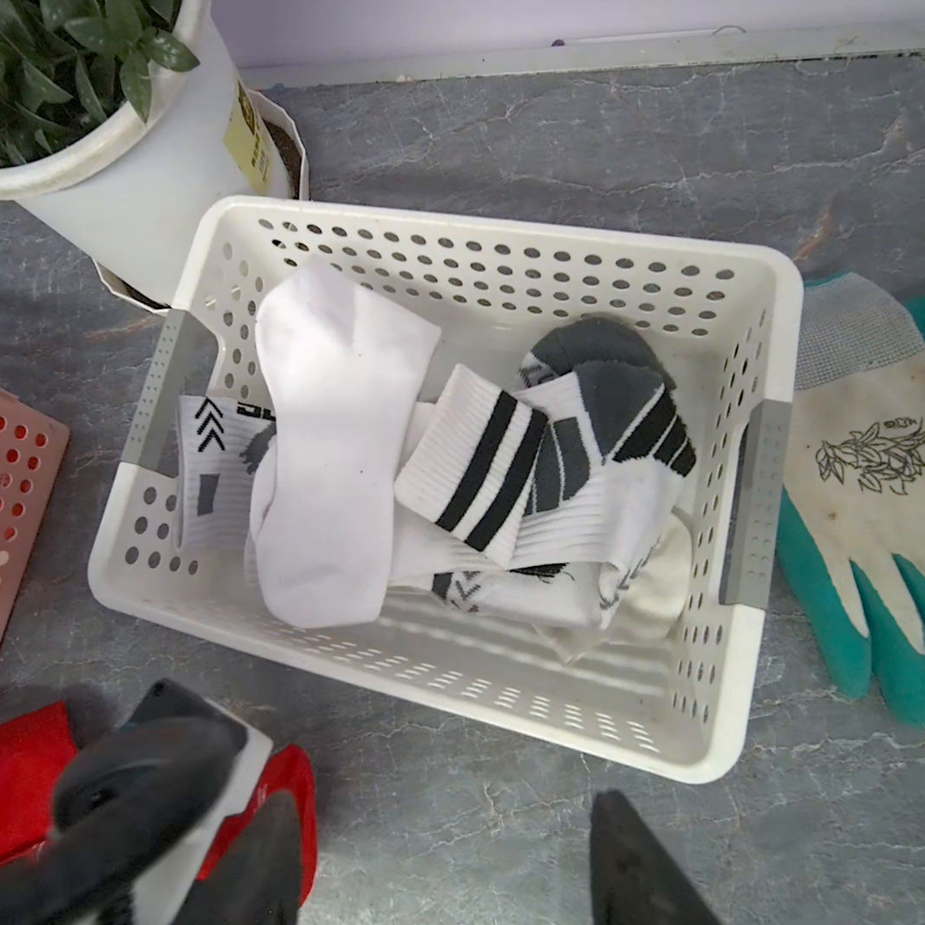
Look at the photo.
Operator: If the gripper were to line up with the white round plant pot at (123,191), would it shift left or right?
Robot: Left
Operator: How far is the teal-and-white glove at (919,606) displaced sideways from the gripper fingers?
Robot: 216 millimeters right
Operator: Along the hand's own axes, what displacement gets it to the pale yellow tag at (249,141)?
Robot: 112 millimeters left; 112 millimeters up; 318 millimeters forward
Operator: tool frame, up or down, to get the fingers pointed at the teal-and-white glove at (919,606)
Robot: Down
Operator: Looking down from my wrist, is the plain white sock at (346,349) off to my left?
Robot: Yes
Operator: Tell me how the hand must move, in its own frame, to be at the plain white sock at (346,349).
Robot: 49 millimeters left; 22 millimeters up; 229 millimeters forward
